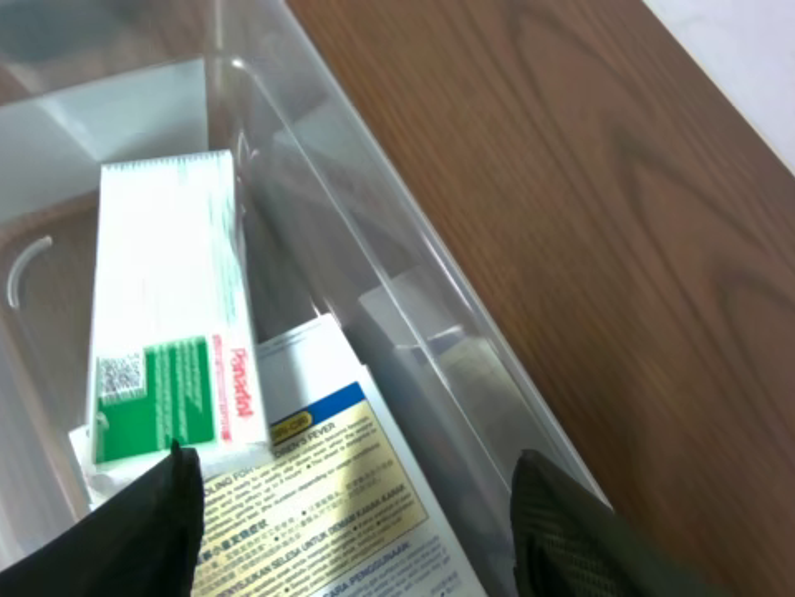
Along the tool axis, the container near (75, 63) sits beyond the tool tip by 20.0 cm.
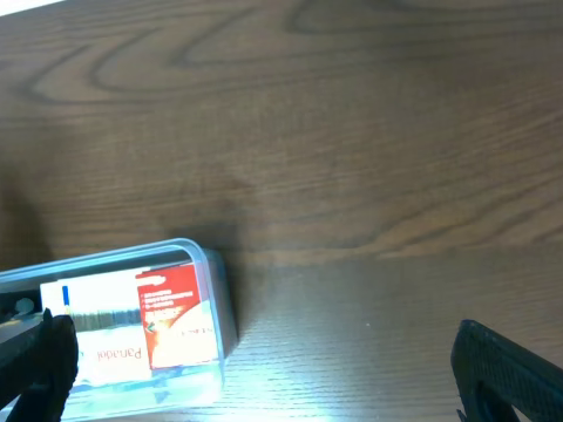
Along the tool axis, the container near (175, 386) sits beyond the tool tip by 17.7 cm.
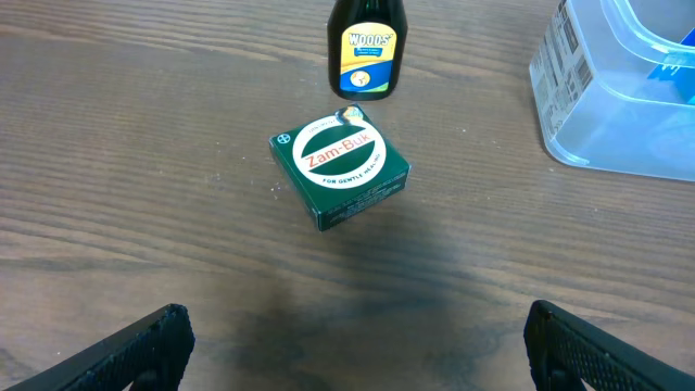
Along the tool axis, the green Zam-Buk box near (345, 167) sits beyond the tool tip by 12.5 cm.
